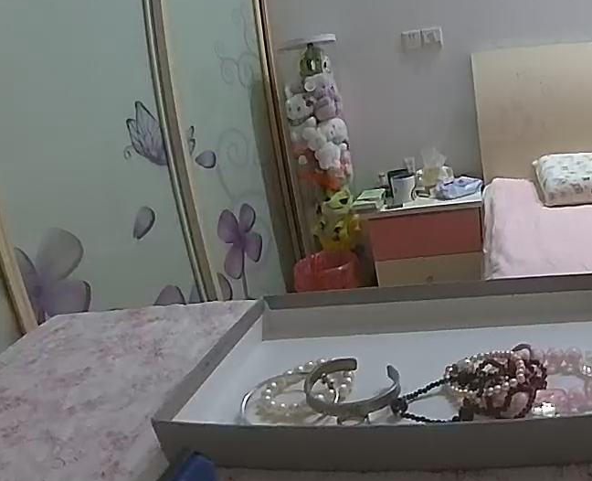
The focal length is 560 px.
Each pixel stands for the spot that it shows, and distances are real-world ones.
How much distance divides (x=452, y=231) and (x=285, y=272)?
31.38 inches

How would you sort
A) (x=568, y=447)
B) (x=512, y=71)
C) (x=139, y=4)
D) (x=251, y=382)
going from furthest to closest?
(x=512, y=71) > (x=139, y=4) > (x=251, y=382) > (x=568, y=447)

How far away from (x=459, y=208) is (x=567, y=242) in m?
0.645

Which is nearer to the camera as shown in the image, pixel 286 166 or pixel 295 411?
pixel 295 411

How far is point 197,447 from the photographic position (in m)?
0.345

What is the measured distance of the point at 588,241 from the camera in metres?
1.426

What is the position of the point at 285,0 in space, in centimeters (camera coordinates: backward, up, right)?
(-241.9, 108.9, -10.0)

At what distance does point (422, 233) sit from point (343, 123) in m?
0.588

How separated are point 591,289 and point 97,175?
4.307ft

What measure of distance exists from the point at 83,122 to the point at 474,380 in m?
1.319

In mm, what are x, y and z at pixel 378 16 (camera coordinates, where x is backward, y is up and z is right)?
(-2309, 983, 313)

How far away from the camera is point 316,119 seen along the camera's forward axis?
2.311 meters

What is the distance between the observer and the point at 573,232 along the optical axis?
1.522 metres

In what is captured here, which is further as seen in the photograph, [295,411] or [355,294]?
[355,294]

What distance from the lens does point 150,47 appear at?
1691 mm

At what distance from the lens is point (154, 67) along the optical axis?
171.2cm

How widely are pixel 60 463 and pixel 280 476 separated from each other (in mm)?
192

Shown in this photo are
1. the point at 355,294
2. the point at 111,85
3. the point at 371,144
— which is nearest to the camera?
the point at 355,294

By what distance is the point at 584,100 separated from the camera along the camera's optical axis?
2045 millimetres

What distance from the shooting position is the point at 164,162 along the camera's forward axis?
1758 mm

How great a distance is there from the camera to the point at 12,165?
1.149 m

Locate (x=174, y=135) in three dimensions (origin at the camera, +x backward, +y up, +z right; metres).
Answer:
(-1.772, 0.335, -0.403)

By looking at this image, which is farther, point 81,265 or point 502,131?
point 502,131
